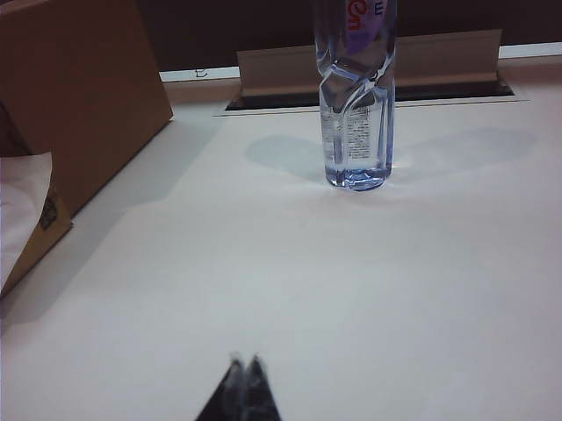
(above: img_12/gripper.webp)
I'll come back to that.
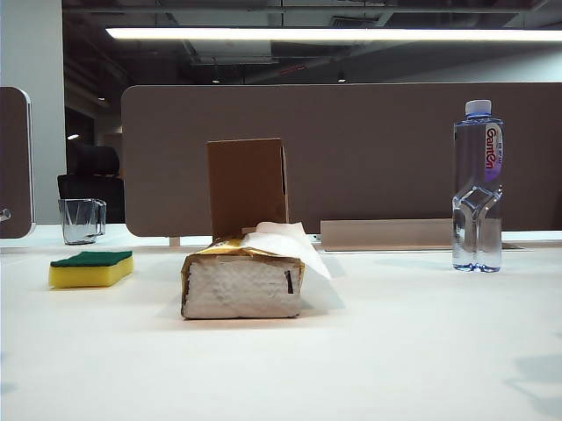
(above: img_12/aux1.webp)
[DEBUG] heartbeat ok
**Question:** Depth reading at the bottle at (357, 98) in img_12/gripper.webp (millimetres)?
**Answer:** Roughly 318 mm from the viewpoint.

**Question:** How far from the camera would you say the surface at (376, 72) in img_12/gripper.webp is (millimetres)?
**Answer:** It's about 305 mm away.

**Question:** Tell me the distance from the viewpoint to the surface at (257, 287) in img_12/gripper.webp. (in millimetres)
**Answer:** Close to 282 mm.

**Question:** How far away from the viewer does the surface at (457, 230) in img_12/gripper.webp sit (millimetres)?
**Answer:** It's roughly 305 mm from the lens.

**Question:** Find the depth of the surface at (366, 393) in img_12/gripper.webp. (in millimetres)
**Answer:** That's 211 mm.

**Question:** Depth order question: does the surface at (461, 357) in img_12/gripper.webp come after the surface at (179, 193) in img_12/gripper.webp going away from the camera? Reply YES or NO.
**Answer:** NO.

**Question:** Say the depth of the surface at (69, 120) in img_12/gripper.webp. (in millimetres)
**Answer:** 376 mm, roughly.

